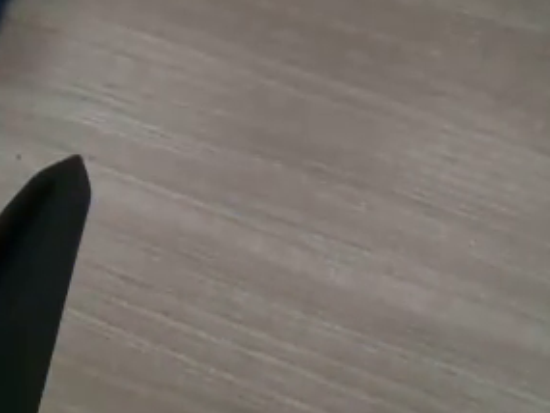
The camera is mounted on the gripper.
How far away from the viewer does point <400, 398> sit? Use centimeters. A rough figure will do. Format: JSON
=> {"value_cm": 27}
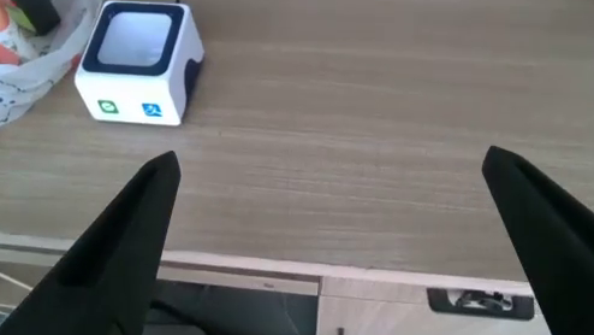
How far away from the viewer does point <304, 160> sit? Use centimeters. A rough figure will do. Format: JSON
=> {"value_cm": 38}
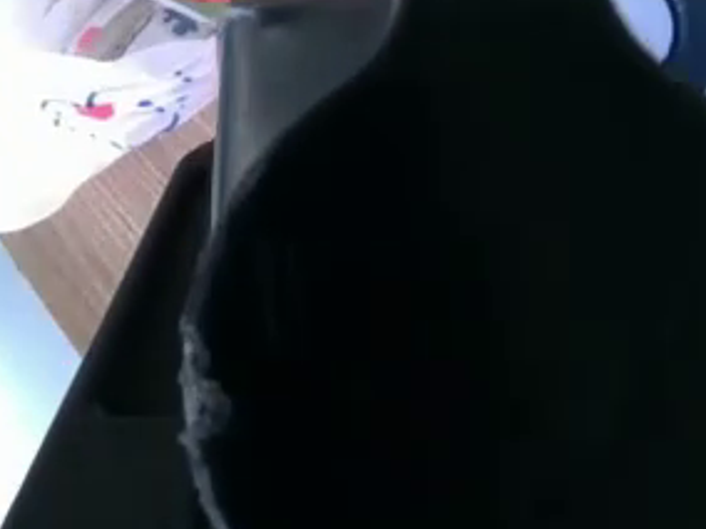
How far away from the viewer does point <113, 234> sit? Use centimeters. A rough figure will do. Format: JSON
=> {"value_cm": 32}
